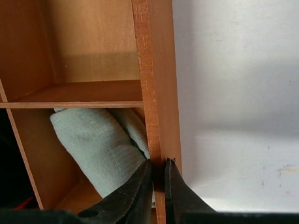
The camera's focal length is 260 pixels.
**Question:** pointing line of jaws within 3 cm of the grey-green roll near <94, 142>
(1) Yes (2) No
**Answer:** (2)

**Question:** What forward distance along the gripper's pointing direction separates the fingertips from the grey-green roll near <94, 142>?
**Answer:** 1.6 cm

